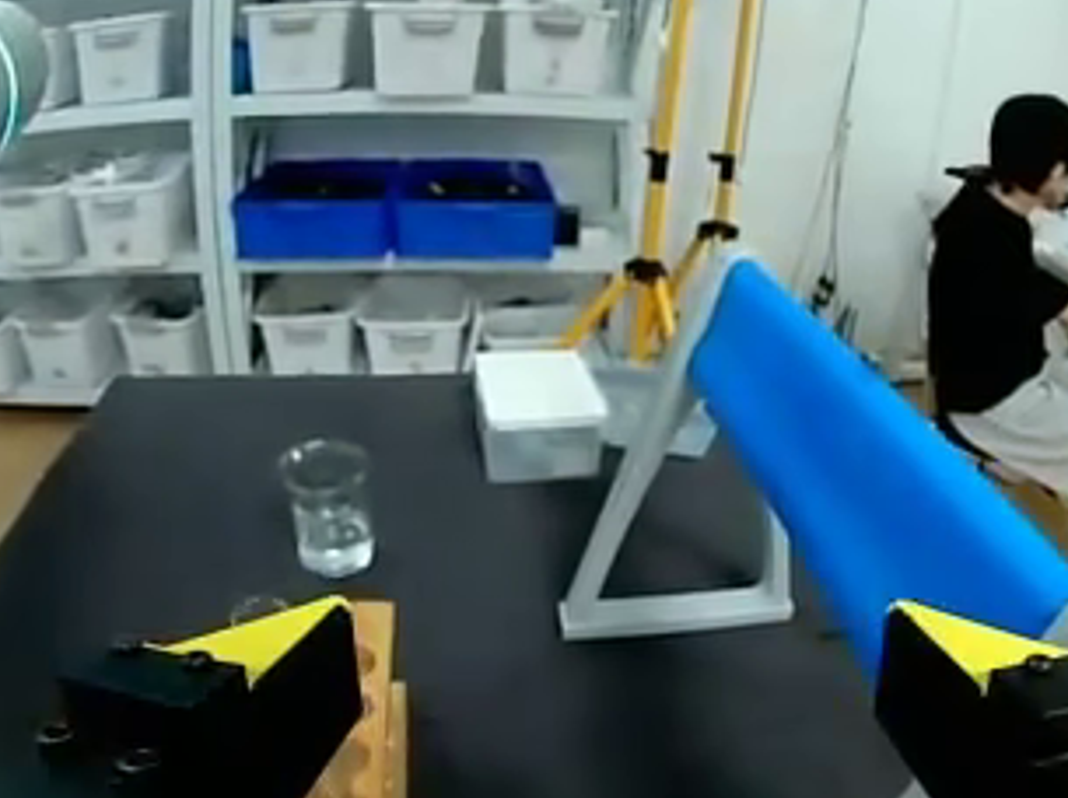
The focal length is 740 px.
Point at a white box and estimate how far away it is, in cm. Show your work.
Pixel: (541, 411)
Opposite edges: (477, 414), (607, 414)
Size in pixels = 607 - 477 = 130 px
Actual size: about 11.0 cm
Depth = focal length * actual size / size in pixels = 740 * 11.0 / 130 = 62.6 cm
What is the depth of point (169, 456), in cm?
59.8
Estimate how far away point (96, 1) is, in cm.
170.3
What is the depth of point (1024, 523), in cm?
17.8
